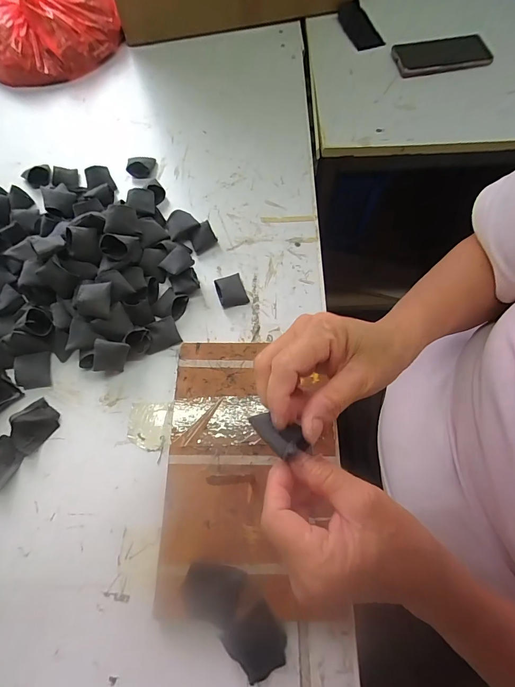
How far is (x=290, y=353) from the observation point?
0.216 metres

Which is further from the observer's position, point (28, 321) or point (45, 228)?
point (45, 228)

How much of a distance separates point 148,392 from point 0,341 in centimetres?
18.7

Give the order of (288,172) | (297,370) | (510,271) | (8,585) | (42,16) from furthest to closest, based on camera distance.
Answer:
(42,16)
(288,172)
(8,585)
(510,271)
(297,370)

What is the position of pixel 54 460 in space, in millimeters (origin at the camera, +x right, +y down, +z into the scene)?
(-226, 130, 388)

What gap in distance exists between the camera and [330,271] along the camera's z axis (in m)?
1.049

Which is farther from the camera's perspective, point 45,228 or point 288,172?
point 288,172

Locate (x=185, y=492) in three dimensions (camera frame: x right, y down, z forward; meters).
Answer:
(-0.074, 0.153, 0.359)

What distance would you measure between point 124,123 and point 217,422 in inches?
21.21

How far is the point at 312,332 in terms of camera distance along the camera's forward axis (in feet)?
0.712

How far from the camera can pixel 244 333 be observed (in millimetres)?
439

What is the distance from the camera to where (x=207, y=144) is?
0.570 metres

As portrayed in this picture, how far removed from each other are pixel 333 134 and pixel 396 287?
651 millimetres

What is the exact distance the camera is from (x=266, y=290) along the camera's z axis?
1.522 feet

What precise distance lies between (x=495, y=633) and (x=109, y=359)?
393 millimetres

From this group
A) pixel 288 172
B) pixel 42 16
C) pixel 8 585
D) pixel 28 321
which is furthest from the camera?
pixel 42 16

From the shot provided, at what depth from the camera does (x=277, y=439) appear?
213mm

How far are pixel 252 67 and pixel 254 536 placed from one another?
767mm

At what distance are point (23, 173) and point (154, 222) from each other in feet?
0.843

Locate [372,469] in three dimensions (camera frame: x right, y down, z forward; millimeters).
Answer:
(128, 141, 390)

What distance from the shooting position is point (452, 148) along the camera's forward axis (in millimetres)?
553

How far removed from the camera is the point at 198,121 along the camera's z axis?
0.584 m

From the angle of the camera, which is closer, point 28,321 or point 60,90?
point 28,321
